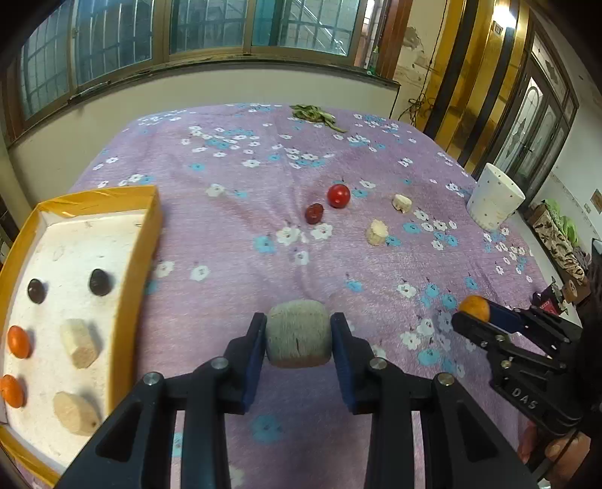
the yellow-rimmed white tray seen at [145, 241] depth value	18cm.
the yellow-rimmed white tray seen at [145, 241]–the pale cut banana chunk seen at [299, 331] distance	17cm.
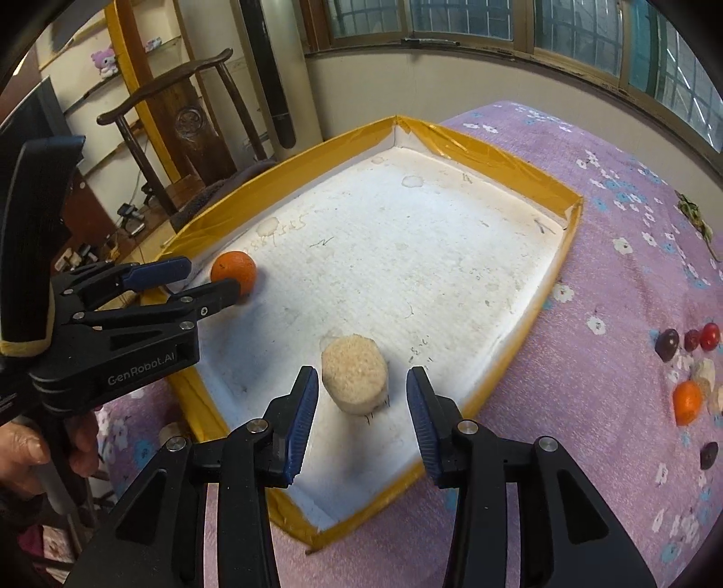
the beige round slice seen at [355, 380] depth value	13cm.
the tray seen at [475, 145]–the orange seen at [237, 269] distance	25cm.
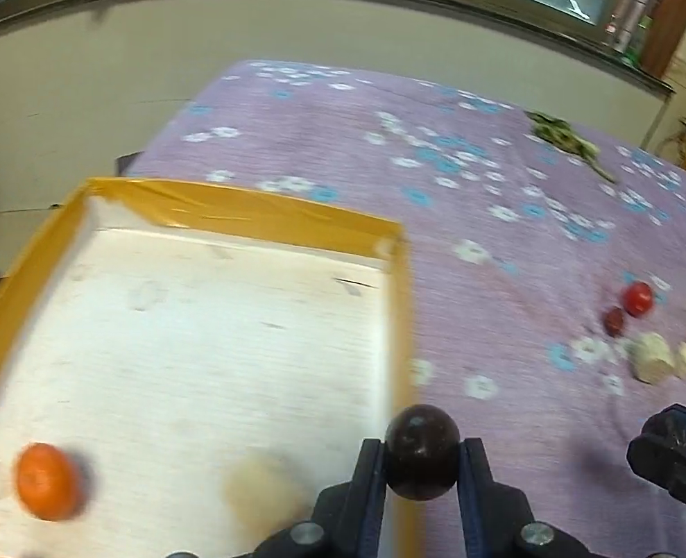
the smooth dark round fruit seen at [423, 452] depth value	10cm.
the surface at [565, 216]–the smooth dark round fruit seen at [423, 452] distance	38cm.
